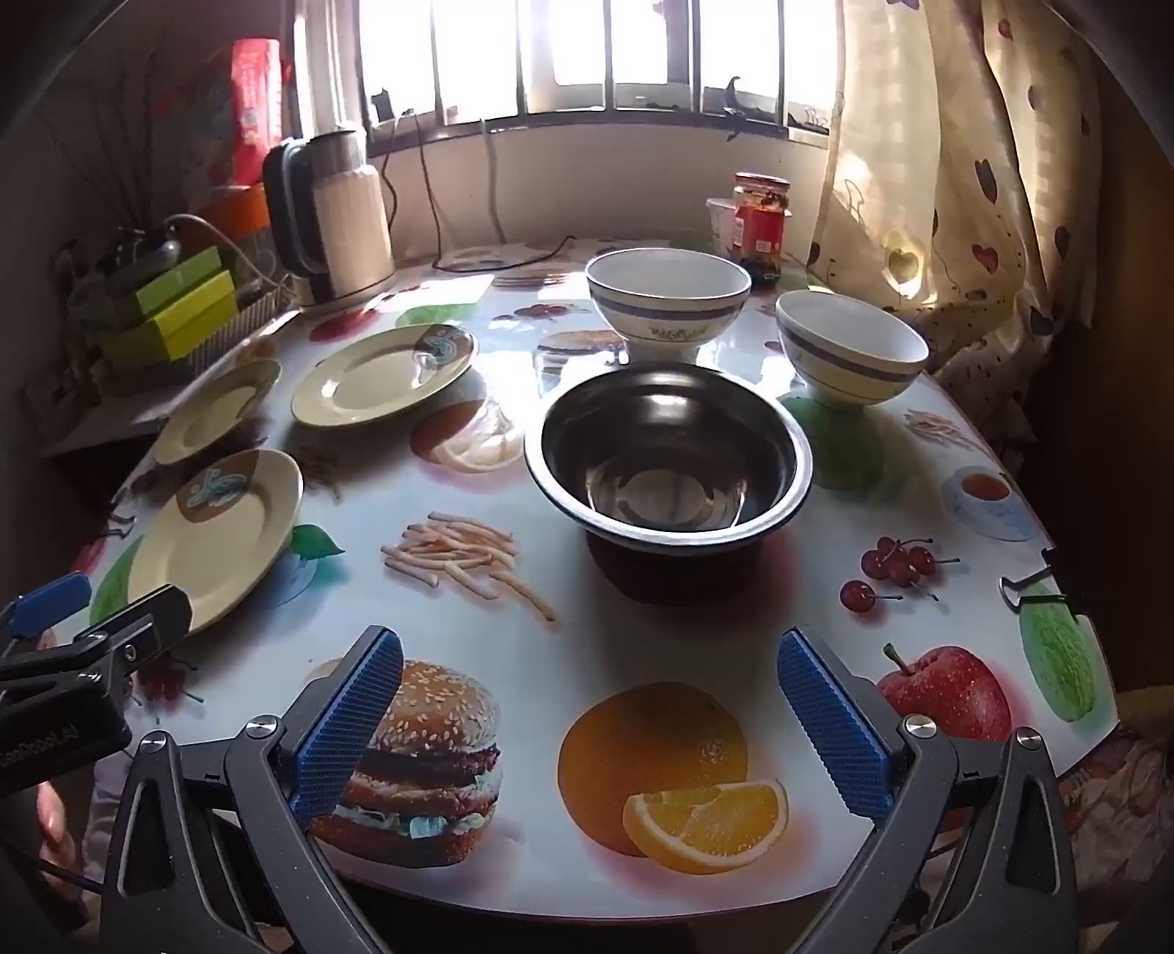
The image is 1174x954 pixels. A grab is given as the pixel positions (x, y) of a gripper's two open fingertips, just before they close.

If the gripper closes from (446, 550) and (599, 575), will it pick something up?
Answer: No

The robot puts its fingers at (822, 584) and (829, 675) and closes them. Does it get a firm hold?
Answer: No

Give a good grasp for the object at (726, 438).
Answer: [[495, 473], [627, 497]]

